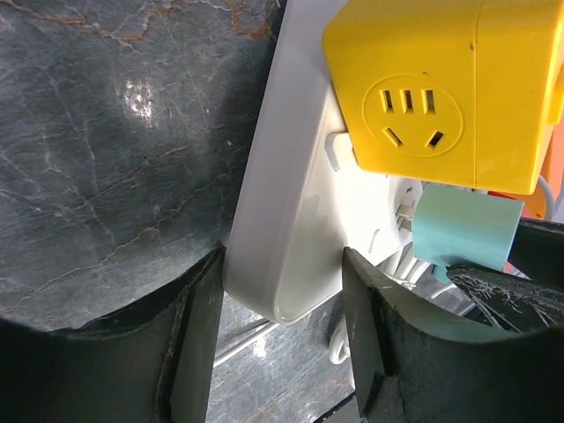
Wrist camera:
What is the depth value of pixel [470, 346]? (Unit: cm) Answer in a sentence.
Pixel [470, 346] appears at a camera distance of 4.5 centimetres.
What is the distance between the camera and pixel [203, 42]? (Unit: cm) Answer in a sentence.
The estimated depth of pixel [203, 42] from the camera is 12.3 centimetres.
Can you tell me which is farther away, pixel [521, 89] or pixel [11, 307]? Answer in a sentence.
As for pixel [521, 89] and pixel [11, 307], the farther away is pixel [11, 307].
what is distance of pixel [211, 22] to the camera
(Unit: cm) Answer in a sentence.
Seen from the camera, pixel [211, 22] lies at a depth of 12.2 centimetres.
